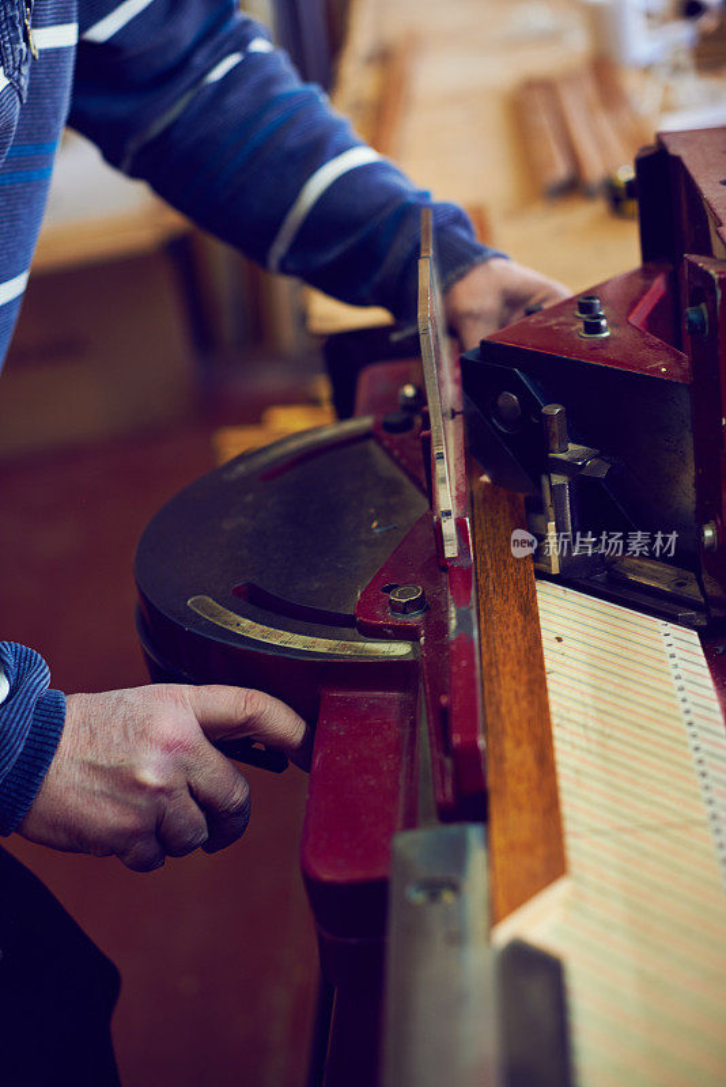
**Question:** Estimate the distance from the camera to the wooden strip @ (513, 711). (in inches) Reply in plain English.
**Answer:** Roughly 29.1 inches from the viewpoint.

